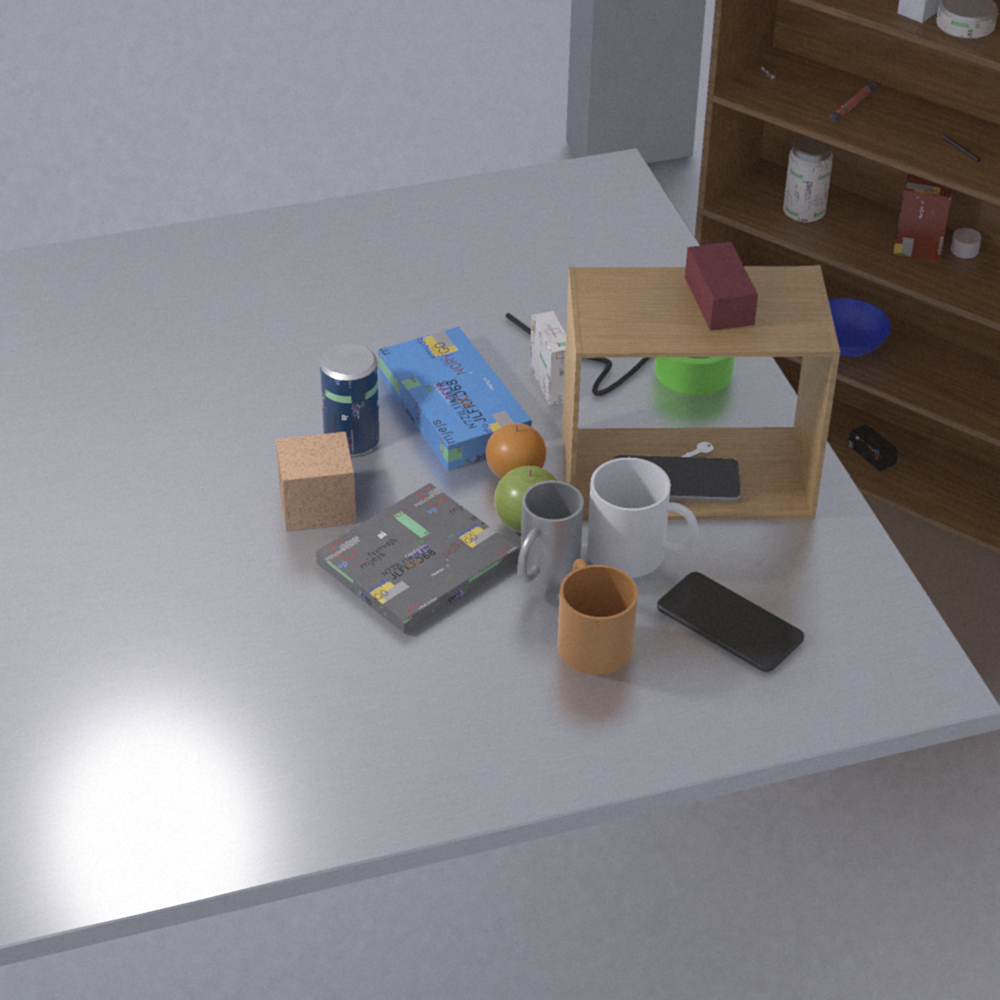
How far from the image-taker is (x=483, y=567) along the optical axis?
2.396m

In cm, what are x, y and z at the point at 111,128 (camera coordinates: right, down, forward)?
(-81.5, -77.9, 457.8)

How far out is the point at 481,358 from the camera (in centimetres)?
264.2

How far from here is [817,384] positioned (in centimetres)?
243.8

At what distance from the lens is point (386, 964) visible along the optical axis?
300.9 cm

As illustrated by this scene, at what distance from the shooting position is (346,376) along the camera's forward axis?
2.483 m

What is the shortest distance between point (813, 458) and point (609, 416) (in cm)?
27.8

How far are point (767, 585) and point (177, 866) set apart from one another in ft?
2.381

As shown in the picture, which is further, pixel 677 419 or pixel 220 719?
pixel 677 419

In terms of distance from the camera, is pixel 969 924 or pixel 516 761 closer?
pixel 516 761

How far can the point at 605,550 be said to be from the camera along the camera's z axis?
94.50 inches

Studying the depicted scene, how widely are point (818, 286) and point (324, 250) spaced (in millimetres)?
744

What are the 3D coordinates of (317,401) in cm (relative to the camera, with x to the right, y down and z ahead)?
(-22.1, -11.9, 263.9)

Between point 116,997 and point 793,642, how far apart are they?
1168 millimetres

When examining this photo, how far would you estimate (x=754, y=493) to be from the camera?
251.5 centimetres

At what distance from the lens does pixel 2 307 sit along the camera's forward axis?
2.770 meters

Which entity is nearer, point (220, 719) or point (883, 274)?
point (220, 719)

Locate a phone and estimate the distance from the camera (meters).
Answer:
(731, 621), 2.356 meters
